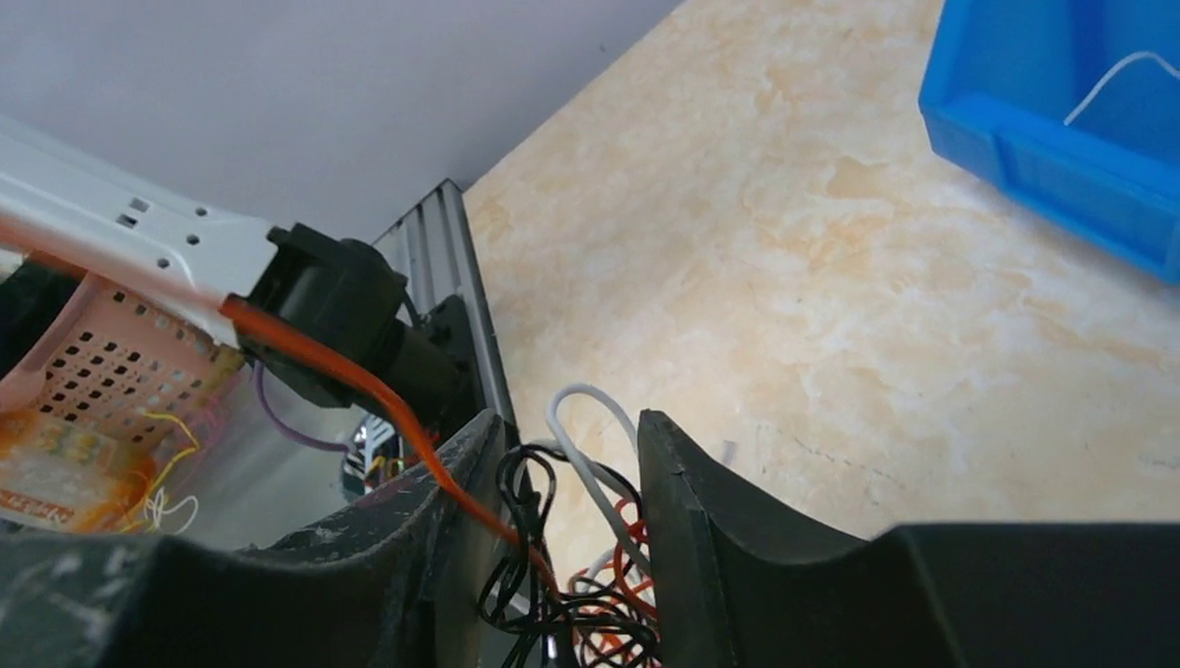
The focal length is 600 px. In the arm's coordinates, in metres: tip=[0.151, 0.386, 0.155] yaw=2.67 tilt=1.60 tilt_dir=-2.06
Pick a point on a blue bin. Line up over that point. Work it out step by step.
Blue bin: at (1026, 52)
Spot straight below the gripper: (777, 590)
Gap right in the picture ≈ 0.163 m
Gap up in the picture ≈ 0.161 m
Picture right, in the arm's axes = (cos(yaw), sin(yaw)) = (cos(2.67), sin(2.67)) = (-0.891, 0.454)
Picture up, in the arm's axes = (-sin(yaw), cos(yaw)) = (-0.454, -0.891)
Move = gap right × picture right + gap up × picture up = 0.163 × (-0.891, 0.454) + 0.161 × (-0.454, -0.891) = (-0.218, -0.069) m
Goal = tip + move = (0.151, 0.386) + (-0.218, -0.069) = (-0.067, 0.317) m
Distance to move = √((-0.218)² + (-0.069)²) = 0.229 m
Lined up before the move (within 0.02 m)? 0.229 ≥ 0.02, so no
